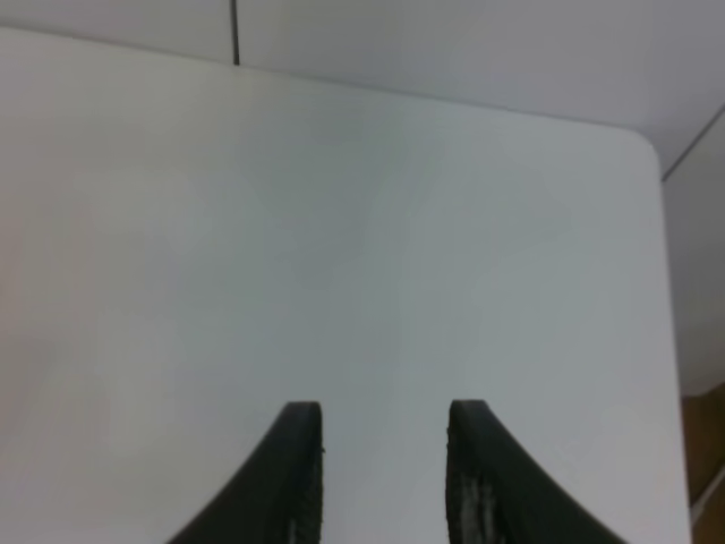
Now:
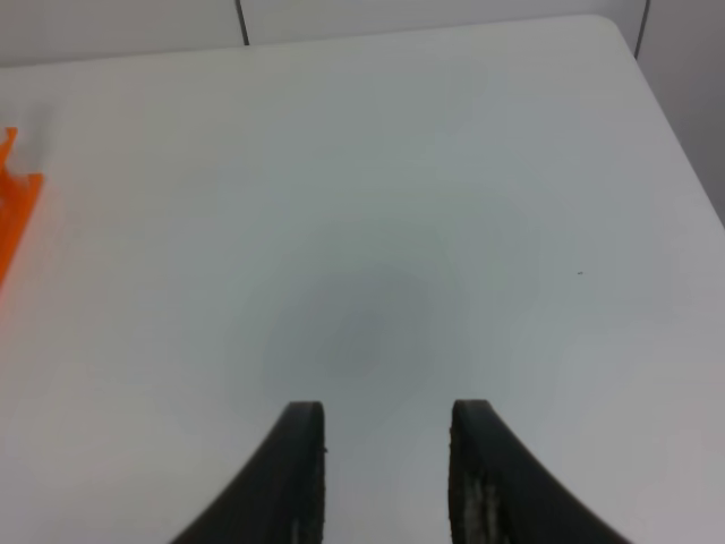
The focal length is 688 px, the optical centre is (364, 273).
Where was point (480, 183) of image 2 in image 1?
[459, 361]
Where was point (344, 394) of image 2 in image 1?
out of view
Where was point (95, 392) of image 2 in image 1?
out of view
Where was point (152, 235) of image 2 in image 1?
[78, 347]
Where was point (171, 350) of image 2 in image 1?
[72, 528]
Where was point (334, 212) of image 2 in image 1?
[292, 364]
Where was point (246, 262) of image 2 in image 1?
[179, 415]
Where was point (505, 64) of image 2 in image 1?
[527, 185]
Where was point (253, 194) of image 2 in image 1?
[206, 312]
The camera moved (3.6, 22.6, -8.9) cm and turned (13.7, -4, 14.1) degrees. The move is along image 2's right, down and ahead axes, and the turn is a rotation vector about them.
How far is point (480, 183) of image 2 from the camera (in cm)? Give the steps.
Same point in image 1: (459, 361)
Lens distortion: small
With the camera's turn undone = (459, 361) rotated by (-13.7, 4, -14.1) degrees = (556, 503)
Shift in y = 503 - 183 = 320 px
Pixels from centre = 503 - 273 = 230 px
Depth = (focal length × move down - pixels from centre × move ahead) / shift = (688 × 22.6 - 230 × (-8.9)) / 320 = (15548.8 - (-2047)) / 320 = 17595.8 / 320 = 55.0 cm
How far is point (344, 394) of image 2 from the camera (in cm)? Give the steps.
Same point in image 1: out of view, so can't triangulate
Depth by eye ≈ 42.7 cm
